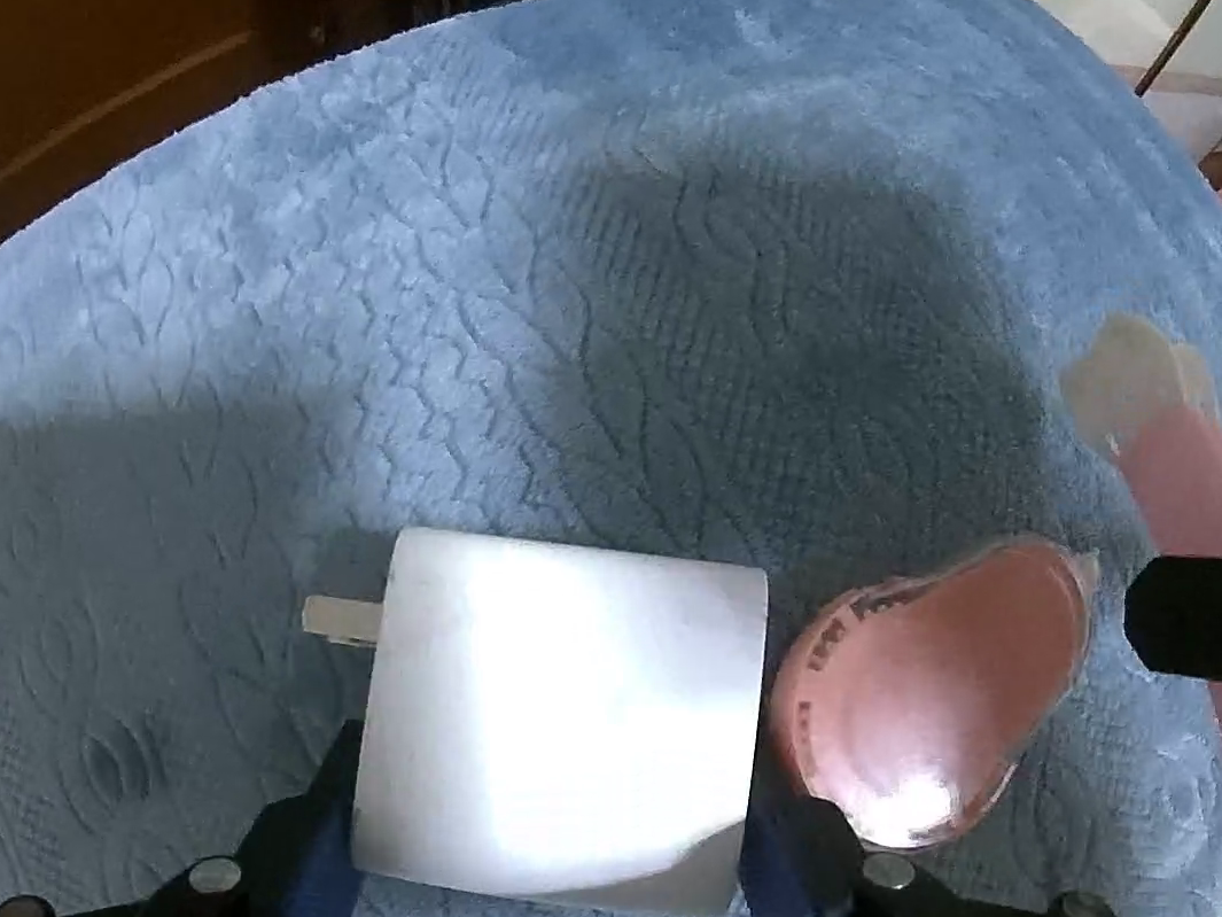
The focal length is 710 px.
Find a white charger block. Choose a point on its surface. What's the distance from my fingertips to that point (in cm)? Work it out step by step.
Where the fingertips would meet: pixel (544, 740), depth ≈ 13.1 cm
White charger block: pixel (565, 707), depth ≈ 9.7 cm
Forward = object depth - fingertip depth = 9.7 - 13.1 = -3.4 cm
Right of the fingertips ≈ 0.3 cm
Down from the fingertips ≈ -1.4 cm
Straight-line distance = √(forward² + right² + down²) = √((-3.4)² + 0.3² + (-1.4)²) = 3.7 cm
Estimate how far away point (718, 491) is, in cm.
13.1
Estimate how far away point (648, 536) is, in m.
0.130
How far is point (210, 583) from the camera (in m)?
0.130
